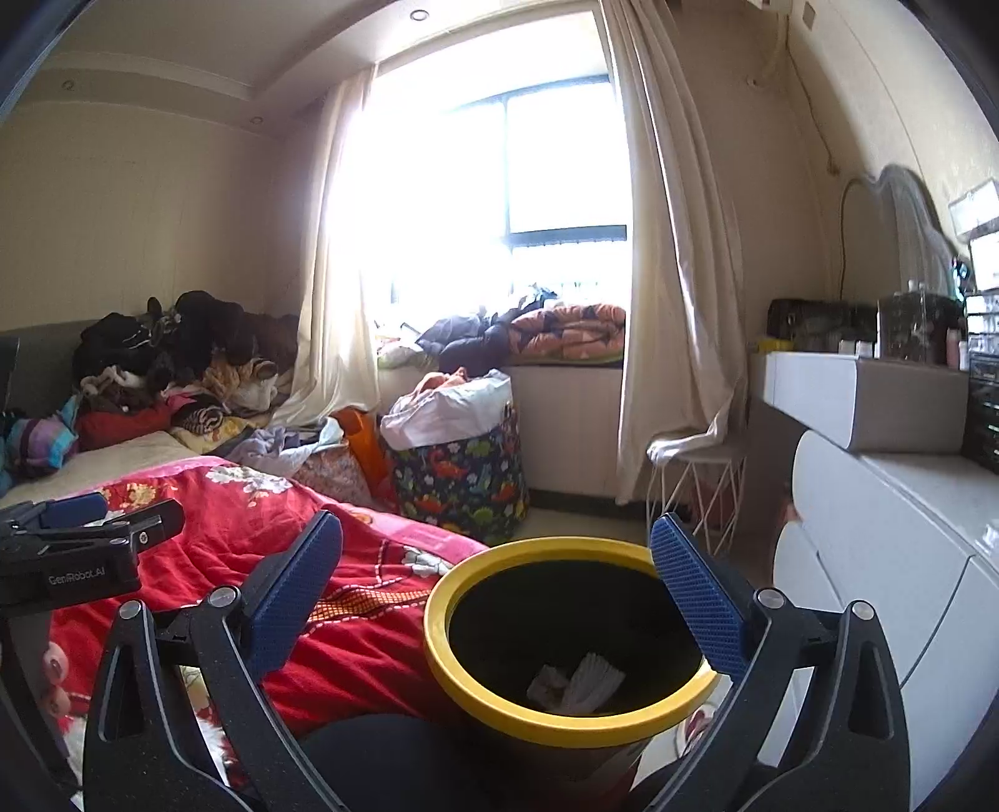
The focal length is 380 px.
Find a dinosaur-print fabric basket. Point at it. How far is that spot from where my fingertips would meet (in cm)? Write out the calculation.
Where the fingertips would meet: pixel (499, 515), depth ≈ 12.9 cm
Dinosaur-print fabric basket: pixel (462, 486), depth ≈ 132.6 cm
Ahead = object depth − fingertip depth = 132.6 − 12.9 = 119.7 cm
Right of the fingertips ≈ -11.9 cm
Down from the fingertips ≈ 23.1 cm
Total distance = √(ahead² + right² + down²) = √(119.7² + (-11.9)² + 23.1²) = 122.5 cm
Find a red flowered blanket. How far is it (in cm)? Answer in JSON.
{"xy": [355, 661], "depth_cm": 25.3}
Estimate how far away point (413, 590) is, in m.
0.361
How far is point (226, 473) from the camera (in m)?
0.668
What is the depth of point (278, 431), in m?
1.489
